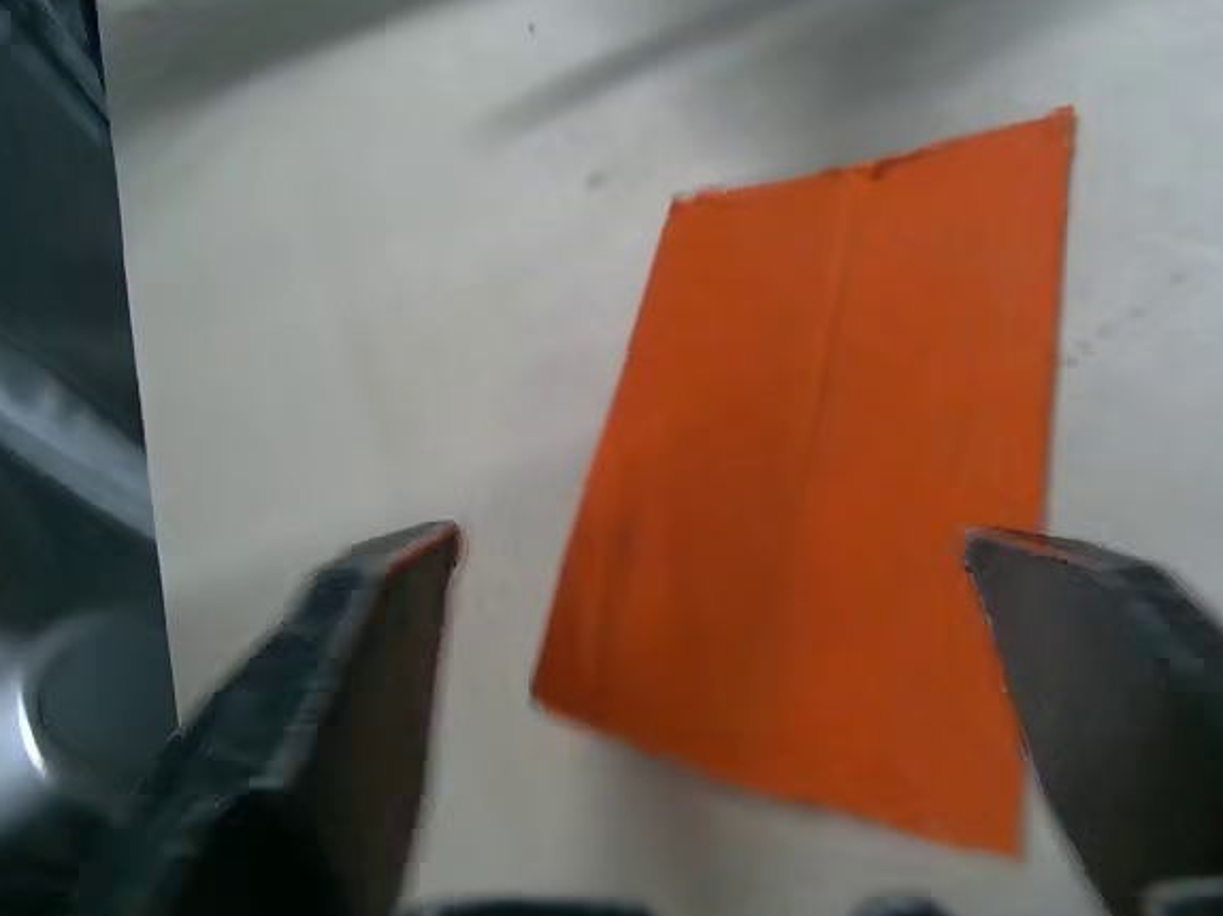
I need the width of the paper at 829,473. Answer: Probably around 2.9 in.
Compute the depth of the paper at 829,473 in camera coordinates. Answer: 5.2 in.
